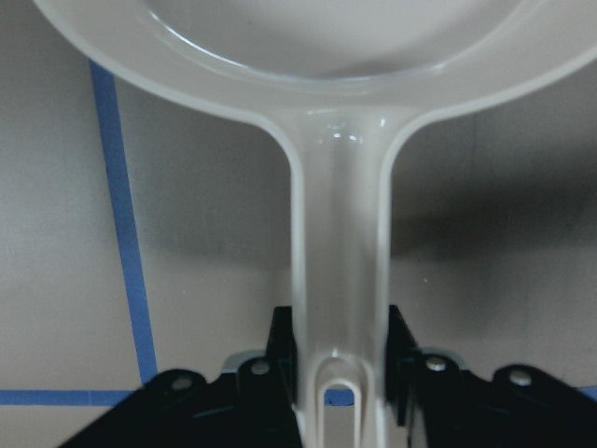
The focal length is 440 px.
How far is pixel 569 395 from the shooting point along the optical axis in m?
0.095

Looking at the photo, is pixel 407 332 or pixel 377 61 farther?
pixel 377 61

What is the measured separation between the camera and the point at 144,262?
0.684 feet

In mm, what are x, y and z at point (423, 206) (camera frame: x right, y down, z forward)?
(53, -7, 197)

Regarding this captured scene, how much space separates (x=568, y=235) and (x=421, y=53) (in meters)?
0.106

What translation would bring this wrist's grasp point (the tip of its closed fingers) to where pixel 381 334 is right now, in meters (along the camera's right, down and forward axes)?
(0.014, -0.001, -0.013)

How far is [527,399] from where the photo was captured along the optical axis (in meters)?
0.097

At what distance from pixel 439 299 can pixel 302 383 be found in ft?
0.297

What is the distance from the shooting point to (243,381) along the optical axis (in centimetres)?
10.3

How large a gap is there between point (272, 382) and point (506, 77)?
140mm

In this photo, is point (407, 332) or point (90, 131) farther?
point (90, 131)

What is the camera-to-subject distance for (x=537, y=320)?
0.686ft

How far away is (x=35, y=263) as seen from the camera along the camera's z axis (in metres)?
0.211

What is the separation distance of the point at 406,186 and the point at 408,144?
0.73 inches

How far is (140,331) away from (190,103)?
0.121m

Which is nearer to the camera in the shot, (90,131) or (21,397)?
(90,131)

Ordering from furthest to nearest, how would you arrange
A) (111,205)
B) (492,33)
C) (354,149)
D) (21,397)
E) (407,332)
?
(21,397)
(111,205)
(492,33)
(354,149)
(407,332)

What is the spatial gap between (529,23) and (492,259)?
10.0cm

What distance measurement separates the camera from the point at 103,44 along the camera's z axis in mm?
154

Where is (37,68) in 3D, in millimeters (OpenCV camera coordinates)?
(-116, -67, 188)

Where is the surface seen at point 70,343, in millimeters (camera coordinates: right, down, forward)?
(-120, 62, 221)

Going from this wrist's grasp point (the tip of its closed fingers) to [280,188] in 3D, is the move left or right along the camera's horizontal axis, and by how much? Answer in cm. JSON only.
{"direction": "left", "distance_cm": 2.3}

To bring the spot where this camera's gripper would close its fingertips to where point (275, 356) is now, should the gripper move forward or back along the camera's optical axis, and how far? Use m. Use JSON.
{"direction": "back", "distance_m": 0.041}

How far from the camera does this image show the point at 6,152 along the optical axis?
7.77 inches

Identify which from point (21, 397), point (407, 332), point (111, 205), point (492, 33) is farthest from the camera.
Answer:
point (21, 397)

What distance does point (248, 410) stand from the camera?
0.275ft

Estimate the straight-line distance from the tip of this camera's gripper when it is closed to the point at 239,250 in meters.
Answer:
0.068
